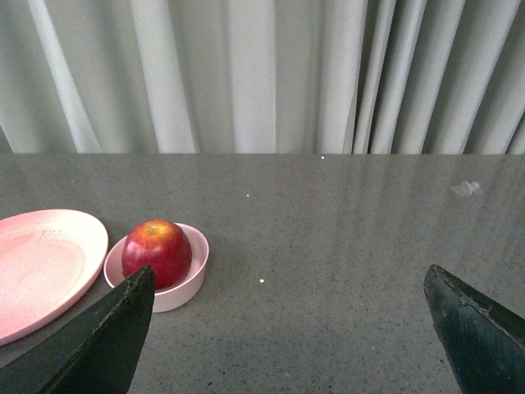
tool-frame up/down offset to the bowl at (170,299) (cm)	20.4 down
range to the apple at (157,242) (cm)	35.6
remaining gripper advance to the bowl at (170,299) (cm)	18.1
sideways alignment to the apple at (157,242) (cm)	12.3 to the left
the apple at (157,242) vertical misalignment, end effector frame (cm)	14.8 down
